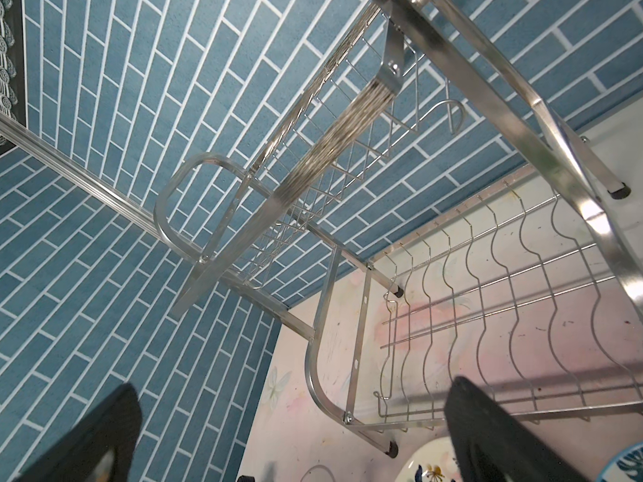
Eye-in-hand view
<question>Lining up with the rack near (378, 93) — what's the left/right and up/down move for the gripper, in inches? Positive means right and up.</question>
<answer>1.5, 2.8</answer>
<question>Determine the axial distance between the fingertips and the rack near (378, 93). (in inches)</question>
<answer>2.7</answer>
